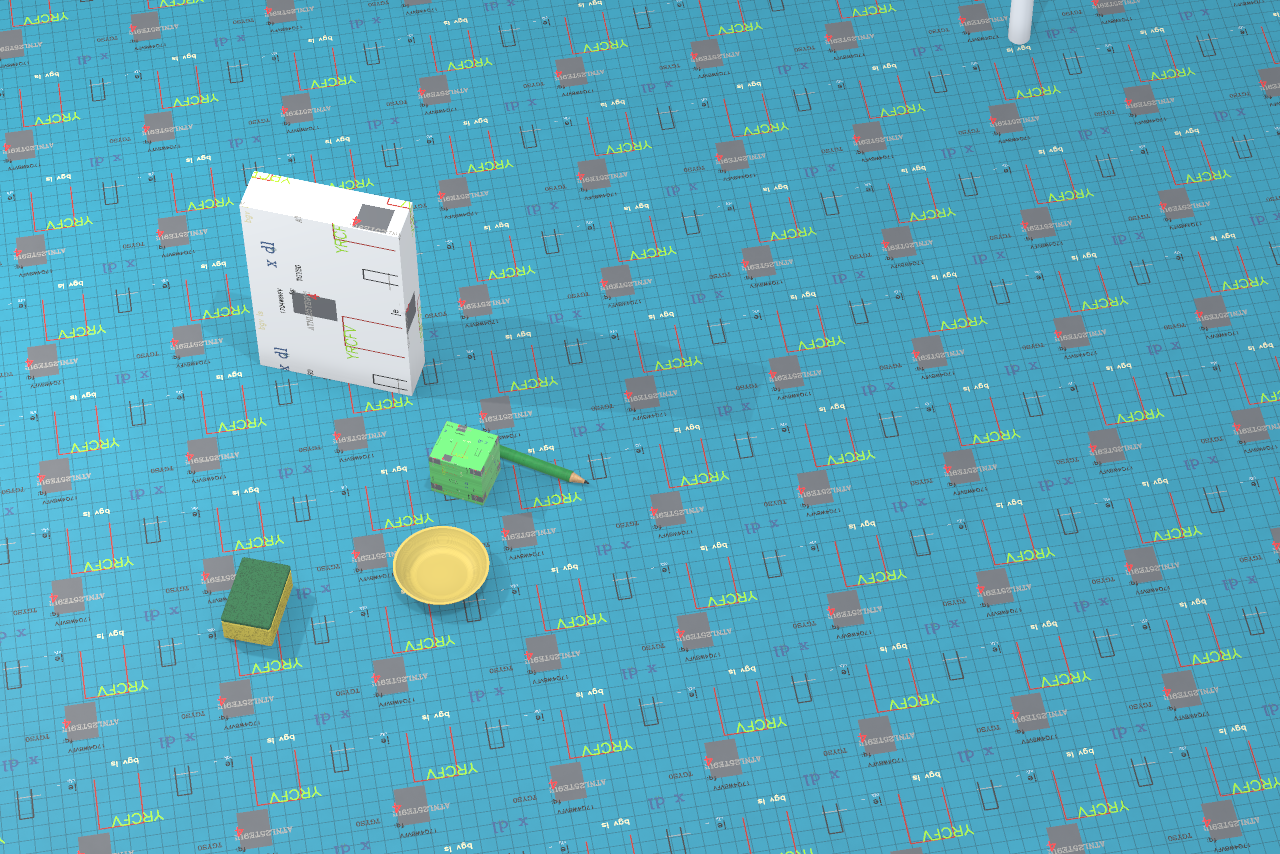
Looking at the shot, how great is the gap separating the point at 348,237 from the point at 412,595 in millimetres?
413

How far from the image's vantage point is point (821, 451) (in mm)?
4714

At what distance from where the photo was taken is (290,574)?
4.577 meters

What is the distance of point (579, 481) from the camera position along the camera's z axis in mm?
4680

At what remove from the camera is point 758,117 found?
16.516 feet

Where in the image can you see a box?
(464, 463)

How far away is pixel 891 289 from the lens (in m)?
4.863

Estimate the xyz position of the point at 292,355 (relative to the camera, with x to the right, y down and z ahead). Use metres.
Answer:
(-0.412, -0.085, 4.766)

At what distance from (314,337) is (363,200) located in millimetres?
230

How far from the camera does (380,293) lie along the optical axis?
15.179 ft

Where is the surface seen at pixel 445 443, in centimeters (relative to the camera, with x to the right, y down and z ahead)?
(-22.5, 1.9, 464.2)

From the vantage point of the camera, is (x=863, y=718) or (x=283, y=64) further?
(x=283, y=64)

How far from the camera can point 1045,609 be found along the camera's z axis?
15.010 feet

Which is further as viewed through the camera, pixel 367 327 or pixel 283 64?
pixel 283 64

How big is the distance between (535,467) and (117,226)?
0.643 m

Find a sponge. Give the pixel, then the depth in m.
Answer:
(257, 601), 4.542 m

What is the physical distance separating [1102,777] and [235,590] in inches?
39.21

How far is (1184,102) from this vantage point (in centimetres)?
504.4
